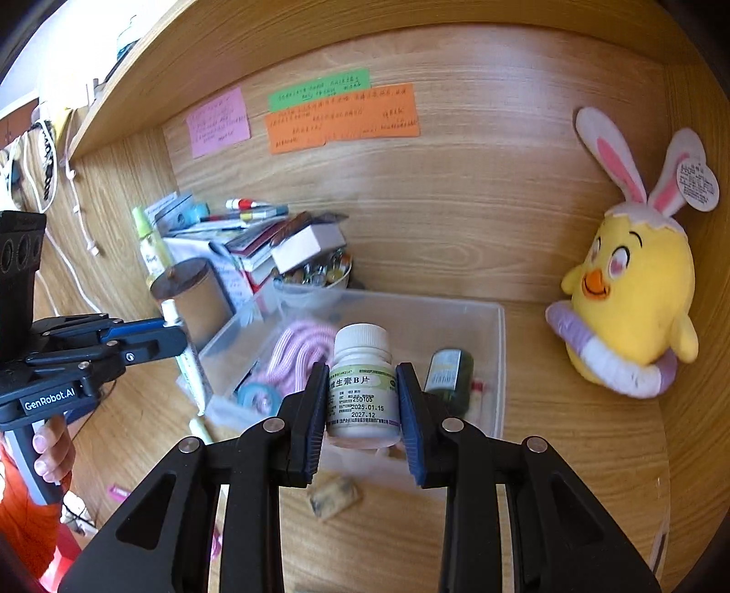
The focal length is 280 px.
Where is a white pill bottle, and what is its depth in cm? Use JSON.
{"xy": [363, 413], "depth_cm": 9.4}
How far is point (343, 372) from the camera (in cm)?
10.7
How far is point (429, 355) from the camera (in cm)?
29.4
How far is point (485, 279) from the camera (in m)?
0.34
